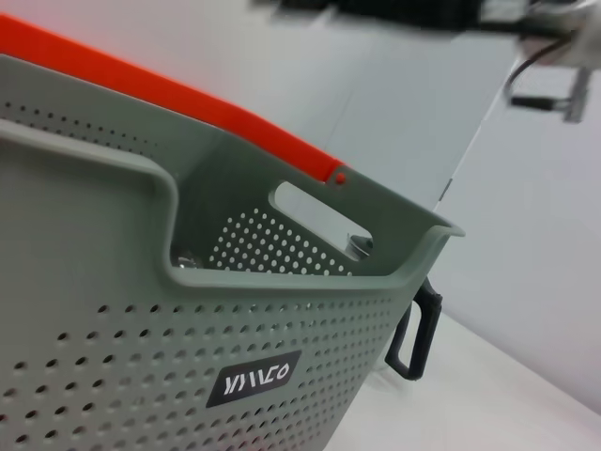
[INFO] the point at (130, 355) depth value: 205 millimeters
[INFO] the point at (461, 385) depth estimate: 690 millimeters
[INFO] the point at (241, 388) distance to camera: 265 millimeters
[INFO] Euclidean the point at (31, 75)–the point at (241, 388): 256 millimeters
